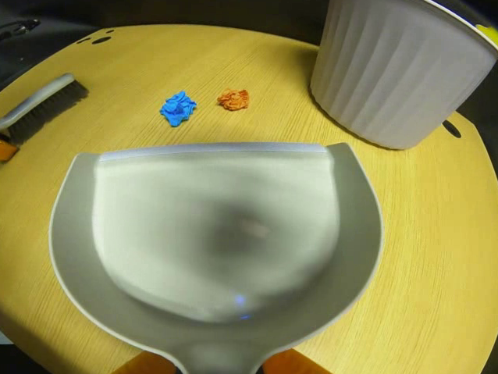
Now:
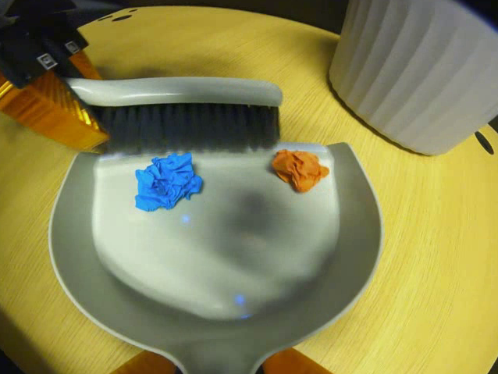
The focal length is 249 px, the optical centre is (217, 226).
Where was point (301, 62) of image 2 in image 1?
[284, 76]
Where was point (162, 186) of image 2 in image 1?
moved
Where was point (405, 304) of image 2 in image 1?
[403, 270]
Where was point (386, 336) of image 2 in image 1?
[395, 297]
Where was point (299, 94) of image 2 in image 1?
[288, 108]
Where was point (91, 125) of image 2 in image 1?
moved
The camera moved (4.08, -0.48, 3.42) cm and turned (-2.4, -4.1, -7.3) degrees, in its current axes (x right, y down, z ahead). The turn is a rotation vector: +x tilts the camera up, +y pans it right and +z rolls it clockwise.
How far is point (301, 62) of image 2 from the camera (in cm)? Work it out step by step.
Match in image 1: (284, 76)
Lens distortion: too large to triangulate
Estimated depth ≈ 24.9 cm
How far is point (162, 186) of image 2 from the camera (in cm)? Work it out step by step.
Match in image 1: it moved, so can't triangulate
Estimated depth ≈ 17.0 cm
